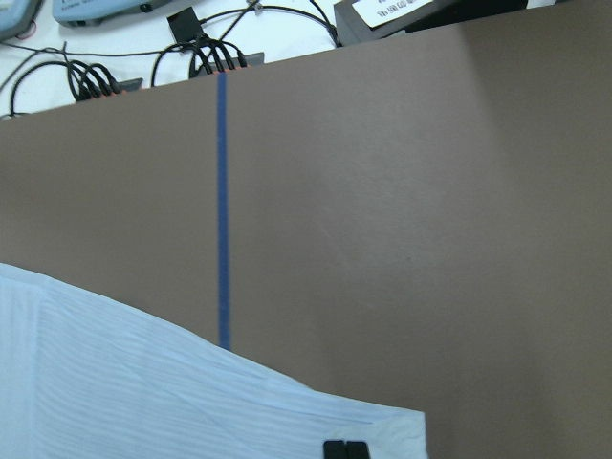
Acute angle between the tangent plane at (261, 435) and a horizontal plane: 1 degree
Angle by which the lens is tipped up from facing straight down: 25 degrees
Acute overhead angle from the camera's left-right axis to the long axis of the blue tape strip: 85 degrees
